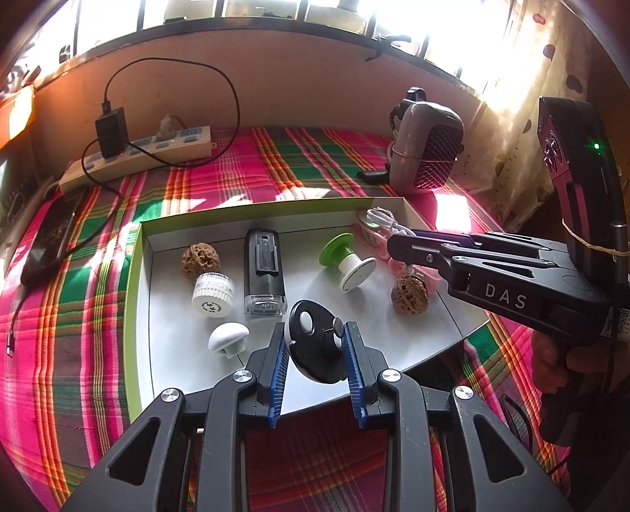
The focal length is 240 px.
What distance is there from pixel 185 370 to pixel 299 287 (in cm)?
10.0

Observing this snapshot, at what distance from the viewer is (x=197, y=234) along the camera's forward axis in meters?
0.178

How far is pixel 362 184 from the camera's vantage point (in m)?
0.306

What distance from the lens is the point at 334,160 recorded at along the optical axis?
341 millimetres

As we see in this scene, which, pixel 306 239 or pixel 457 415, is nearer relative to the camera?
pixel 457 415

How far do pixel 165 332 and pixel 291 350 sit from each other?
9.6cm

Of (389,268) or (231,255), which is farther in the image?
(389,268)

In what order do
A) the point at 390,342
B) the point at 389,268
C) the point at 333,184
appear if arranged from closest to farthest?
the point at 390,342 → the point at 389,268 → the point at 333,184

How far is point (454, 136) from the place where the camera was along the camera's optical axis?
250 mm

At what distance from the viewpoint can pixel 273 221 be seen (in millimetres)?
198

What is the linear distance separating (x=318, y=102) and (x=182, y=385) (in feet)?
1.581

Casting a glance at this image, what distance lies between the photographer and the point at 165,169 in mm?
258

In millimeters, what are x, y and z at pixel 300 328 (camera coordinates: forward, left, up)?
(107, 7, -27)

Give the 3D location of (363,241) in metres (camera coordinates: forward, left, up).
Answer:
(0.226, -0.046, 0.025)

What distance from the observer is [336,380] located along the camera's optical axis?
0.349 feet

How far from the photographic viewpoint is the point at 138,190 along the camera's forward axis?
226mm

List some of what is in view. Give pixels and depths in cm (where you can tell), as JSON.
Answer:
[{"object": "dark phone", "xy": [50, 240]}, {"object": "black charger", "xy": [112, 132]}, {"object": "coiled white cable", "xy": [380, 218]}, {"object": "white knob", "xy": [228, 336], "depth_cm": 12.2}, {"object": "green-and-white spool", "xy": [346, 259], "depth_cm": 17.5}, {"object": "white ribbed cap", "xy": [212, 295], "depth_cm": 13.3}]

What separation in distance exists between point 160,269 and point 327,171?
0.243 metres
